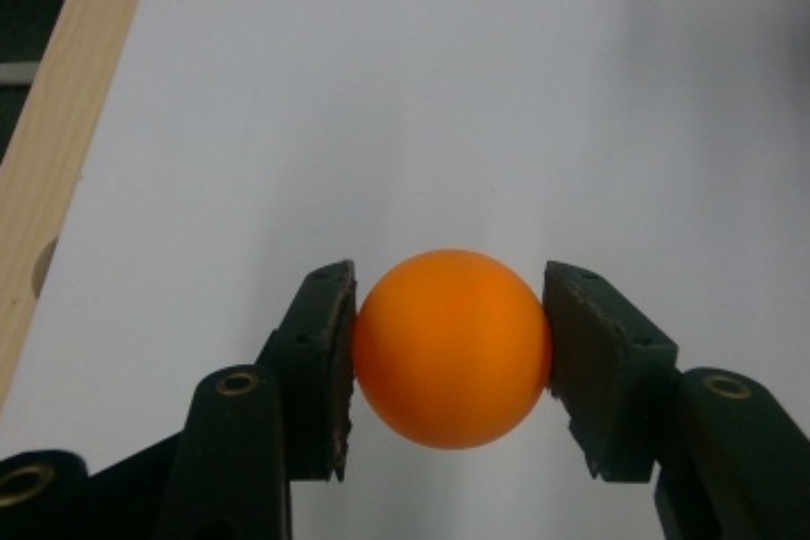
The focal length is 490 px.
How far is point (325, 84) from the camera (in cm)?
28.6
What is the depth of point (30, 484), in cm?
5.4
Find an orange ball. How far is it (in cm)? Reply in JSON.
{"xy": [451, 329], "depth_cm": 7.9}
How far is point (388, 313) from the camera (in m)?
0.085
